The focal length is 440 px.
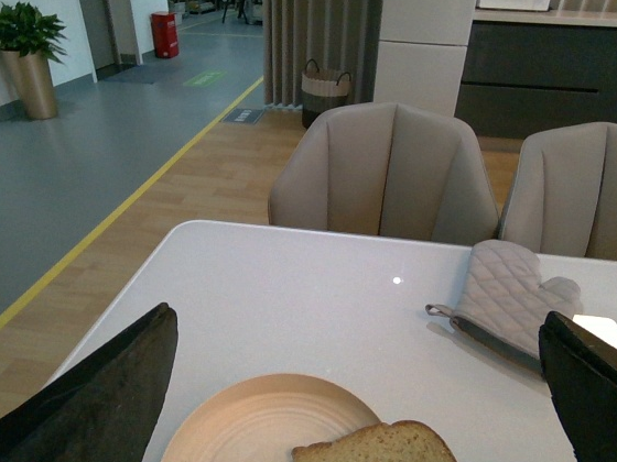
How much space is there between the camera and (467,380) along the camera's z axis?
51.8 cm

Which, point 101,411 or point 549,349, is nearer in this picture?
point 101,411

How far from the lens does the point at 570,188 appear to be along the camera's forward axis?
84.1cm

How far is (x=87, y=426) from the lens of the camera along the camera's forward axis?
0.07 metres

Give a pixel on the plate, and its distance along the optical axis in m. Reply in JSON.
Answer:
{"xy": [240, 427], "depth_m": 0.459}

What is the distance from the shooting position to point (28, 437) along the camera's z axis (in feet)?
0.20

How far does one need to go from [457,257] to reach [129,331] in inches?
28.43

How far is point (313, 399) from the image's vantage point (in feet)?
1.58

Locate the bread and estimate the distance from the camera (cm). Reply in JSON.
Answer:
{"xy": [381, 458], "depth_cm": 38.8}

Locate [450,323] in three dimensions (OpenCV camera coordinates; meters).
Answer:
(0.195, 0.128, 0.601)

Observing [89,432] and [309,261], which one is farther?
[309,261]

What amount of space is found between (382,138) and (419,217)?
180 mm

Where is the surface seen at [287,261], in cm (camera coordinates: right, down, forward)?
(-3.5, 5.0, 73.5)

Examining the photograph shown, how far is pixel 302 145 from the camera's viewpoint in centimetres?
89.6

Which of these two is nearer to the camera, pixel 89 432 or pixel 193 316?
pixel 89 432

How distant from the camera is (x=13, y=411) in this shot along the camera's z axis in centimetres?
6.7

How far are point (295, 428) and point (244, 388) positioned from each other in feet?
0.23

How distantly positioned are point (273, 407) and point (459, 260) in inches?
16.52

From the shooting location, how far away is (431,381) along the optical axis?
1.700 ft
